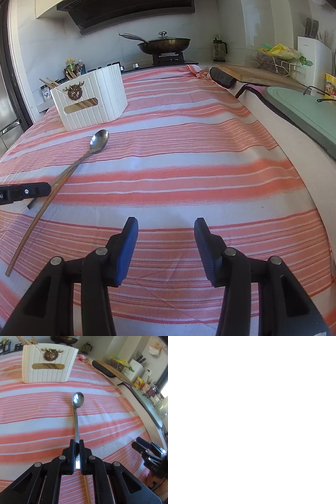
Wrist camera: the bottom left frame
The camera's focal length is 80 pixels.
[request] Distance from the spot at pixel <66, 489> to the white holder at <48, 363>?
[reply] 27.8 centimeters
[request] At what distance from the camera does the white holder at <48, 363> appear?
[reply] 16.0 centimeters
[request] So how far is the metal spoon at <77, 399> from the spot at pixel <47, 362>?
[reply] 13.7 centimeters
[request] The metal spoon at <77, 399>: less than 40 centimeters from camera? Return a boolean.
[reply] true
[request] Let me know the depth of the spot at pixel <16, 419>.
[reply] 11.3 centimeters
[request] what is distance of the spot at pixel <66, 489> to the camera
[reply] 8.5 centimeters
